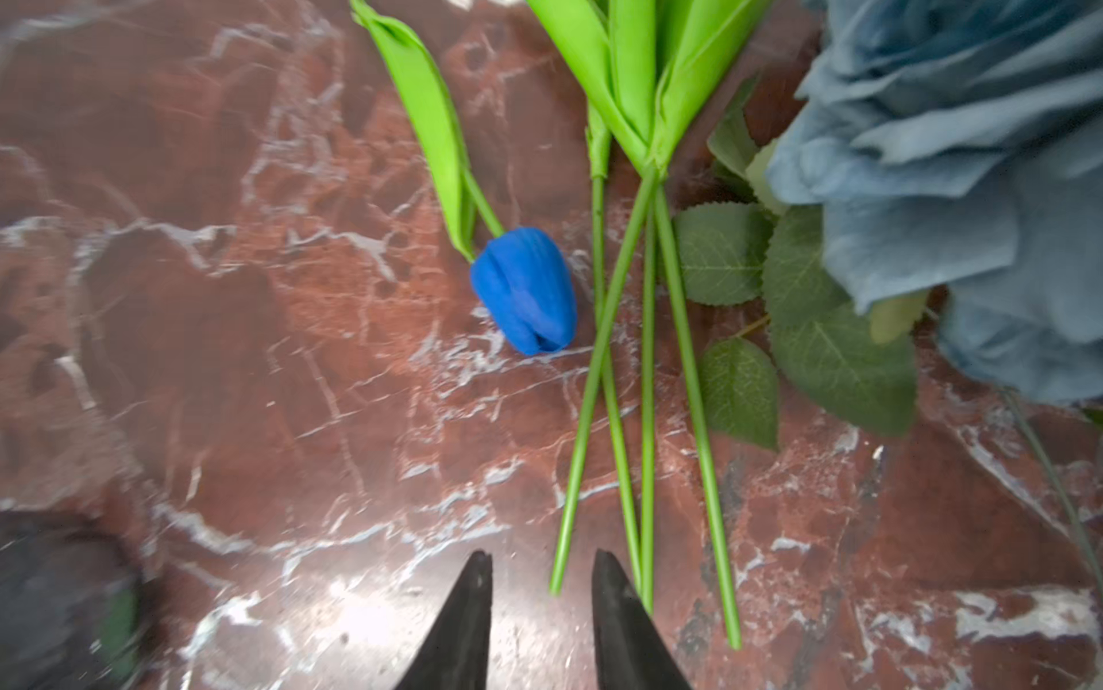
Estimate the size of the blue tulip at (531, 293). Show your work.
True span ~ 4.3 cm
Opposite edges: (495, 238), (566, 345)
Apparent span = sqrt((566 - 495)**2 + (345 - 238)**2) = 128 px
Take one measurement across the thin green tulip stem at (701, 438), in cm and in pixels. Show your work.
True span ~ 16.9 cm
Opposite edges: (659, 192), (737, 649)
Apparent span = sqrt((737 - 659)**2 + (649 - 192)**2) = 464 px
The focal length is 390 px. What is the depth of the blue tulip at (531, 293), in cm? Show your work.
Depth = focal length * true span / apparent span = 390 * 4.3 / 128 = 13.1 cm
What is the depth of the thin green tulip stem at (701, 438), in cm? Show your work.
Depth = focal length * true span / apparent span = 390 * 16.9 / 464 = 14.2 cm
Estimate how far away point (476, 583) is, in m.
0.080
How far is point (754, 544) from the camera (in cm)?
15.7
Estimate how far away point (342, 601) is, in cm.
16.8
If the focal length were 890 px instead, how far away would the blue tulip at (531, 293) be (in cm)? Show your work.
Depth = focal length * true span / apparent span = 890 * 4.3 / 128 = 29.9 cm
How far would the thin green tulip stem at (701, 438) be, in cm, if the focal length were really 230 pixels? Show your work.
Depth = focal length * true span / apparent span = 230 * 16.9 / 464 = 8.4 cm
